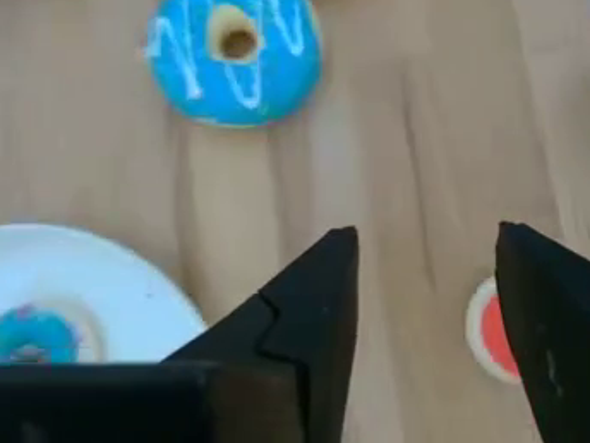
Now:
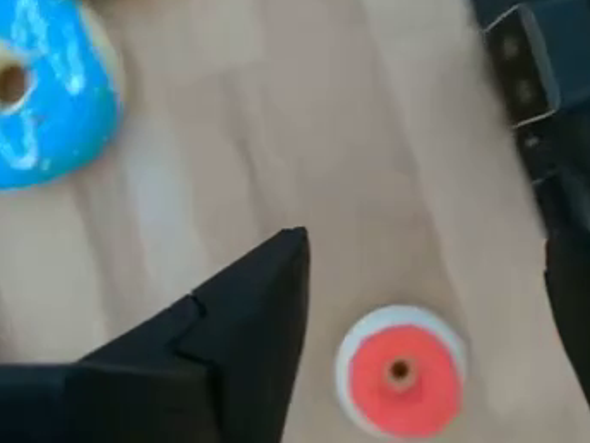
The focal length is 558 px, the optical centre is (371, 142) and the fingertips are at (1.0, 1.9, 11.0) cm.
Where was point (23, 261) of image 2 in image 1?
[220, 186]
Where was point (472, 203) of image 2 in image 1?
[589, 197]
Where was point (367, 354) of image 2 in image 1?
[493, 308]
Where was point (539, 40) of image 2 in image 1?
out of view
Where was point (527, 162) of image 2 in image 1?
out of view
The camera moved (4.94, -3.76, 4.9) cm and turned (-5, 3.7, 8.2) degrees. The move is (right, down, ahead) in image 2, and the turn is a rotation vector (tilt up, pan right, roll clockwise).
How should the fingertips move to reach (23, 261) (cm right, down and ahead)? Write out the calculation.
Match in image 1: (220, 186)
Lens distortion: small
Corrected for the turn = (220, 186) rotated by (5, -3.7, -8.2) degrees = (186, 162)
Disparity in x = 186 - 23 = 163 px
Pixels from centre = 186 - 371 = -185 px
Depth = (focal length * move right - pixels from centre * move ahead) / disparity = (558 * 4.94 - (-185) * 4.9) / 163 = (2756.52 - (-906.5)) / 163 = 3663.02 / 163 = 22.5 cm
Right of the camera ≈ -14.2 cm
Down from the camera ≈ 4.9 cm
From the fingertips = (right, down, depth) - fingertips = (-14.2, 4.9, 22.5) - (1.0, 1.9, 11.0) = (-15.2, 3.0, 11.5) cm
Would the fingertips close on that exact spot? no
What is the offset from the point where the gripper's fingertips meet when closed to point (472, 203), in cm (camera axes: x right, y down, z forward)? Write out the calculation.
Match in image 1: (589, 197)
Lens distortion: small
Corrected for the turn = (589, 197) rotated by (5, -3.7, -8.2) degrees = (550, 119)
Disparity in y = 119 - 203 = -84 px
Pixels from centre = 119 - 142 = -23 px
Depth = (focal length * move down - pixels from centre * move ahead) / disparity = (558 * (-3.76) - (-23) * 4.9) / (-84) = (-2098.08 - (-112.7)) / (-84) = -1985.38 / (-84) = 23.6 cm
Right of the camera = (x - centre x) * depth / focal length = (472 - 371) * 23.6 / 558 = 4.3 cm
Down from the camera = (y - centre y) * depth / focal length = (203 - 142) * 23.6 / 558 = 2.6 cm
From the fingertips = (right, down, depth) - fingertips = (4.3, 2.6, 23.6) - (1.0, 1.9, 11.0) = (3.3, 0.7, 12.6) cm
Would the fingertips close on that exact spot? no
